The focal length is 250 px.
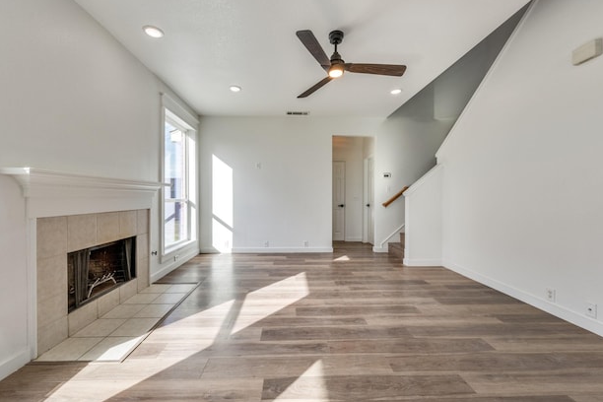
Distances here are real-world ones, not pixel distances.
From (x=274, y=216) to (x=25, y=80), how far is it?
3.78 metres

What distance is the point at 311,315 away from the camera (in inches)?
93.6

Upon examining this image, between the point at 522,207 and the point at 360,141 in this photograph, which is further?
the point at 360,141

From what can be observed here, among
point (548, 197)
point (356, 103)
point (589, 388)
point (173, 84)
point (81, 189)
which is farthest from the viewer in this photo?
point (356, 103)

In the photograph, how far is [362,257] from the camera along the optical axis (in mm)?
4698

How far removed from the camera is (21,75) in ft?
5.25

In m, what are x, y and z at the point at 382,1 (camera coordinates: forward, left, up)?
(2.00, -0.65, 1.61)

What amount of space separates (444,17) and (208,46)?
89.4 inches

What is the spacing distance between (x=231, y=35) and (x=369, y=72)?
1439mm

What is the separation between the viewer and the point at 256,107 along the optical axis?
4418 millimetres

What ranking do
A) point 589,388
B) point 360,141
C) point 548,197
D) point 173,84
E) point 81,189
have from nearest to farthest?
point 589,388 → point 81,189 → point 548,197 → point 173,84 → point 360,141

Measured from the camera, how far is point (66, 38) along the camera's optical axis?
1944mm

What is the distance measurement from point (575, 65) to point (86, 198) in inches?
171

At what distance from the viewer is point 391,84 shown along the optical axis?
3.51 meters

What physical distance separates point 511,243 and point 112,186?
424cm

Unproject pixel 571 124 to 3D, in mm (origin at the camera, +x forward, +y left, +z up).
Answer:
(2185, -2354, 667)

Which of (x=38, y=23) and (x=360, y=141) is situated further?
(x=360, y=141)

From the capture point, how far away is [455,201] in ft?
12.4

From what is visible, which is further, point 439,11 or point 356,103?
point 356,103

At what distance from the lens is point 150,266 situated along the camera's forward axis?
10.5 feet

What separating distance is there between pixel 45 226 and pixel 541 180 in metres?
4.28

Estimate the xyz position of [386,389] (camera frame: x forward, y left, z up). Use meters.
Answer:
(1.47, -0.50, -1.10)

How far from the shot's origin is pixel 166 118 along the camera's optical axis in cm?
377
